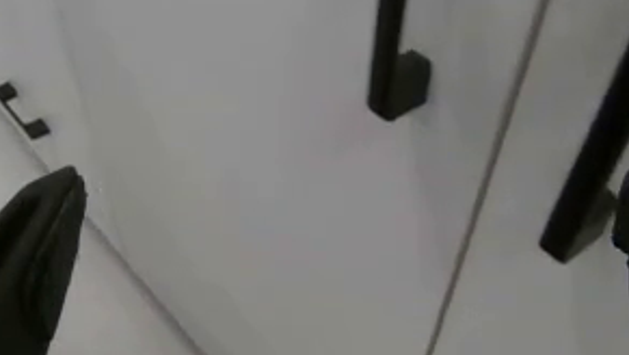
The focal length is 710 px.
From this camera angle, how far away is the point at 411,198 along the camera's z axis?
0.995 ft

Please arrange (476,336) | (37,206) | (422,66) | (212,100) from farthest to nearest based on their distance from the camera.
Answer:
1. (212,100)
2. (476,336)
3. (422,66)
4. (37,206)

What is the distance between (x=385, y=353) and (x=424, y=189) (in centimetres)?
14.9

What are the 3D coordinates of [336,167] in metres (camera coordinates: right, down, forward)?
(0.010, -0.004, 0.345)

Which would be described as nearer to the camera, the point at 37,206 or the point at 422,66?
the point at 37,206

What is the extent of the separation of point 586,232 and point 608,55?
0.168 feet

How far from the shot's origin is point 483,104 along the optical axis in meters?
0.244

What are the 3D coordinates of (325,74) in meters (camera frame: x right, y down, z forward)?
(0.004, -0.045, 0.312)

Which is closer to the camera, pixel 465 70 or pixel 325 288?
pixel 465 70

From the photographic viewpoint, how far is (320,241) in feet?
1.318

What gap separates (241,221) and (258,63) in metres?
0.167

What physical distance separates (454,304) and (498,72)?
12.8cm

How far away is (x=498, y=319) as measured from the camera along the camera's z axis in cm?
29.6

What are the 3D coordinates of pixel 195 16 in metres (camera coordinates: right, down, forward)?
(-0.066, -0.089, 0.392)

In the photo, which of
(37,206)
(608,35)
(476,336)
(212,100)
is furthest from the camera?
(212,100)

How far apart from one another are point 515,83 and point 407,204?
0.310 ft

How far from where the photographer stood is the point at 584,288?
0.246 m

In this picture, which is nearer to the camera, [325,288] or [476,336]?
[476,336]

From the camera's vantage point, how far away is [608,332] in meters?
0.245

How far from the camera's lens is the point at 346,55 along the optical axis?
0.959 ft

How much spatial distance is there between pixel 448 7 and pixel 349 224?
15.6cm

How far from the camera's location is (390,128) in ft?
0.956

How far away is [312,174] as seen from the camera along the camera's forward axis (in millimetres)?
370
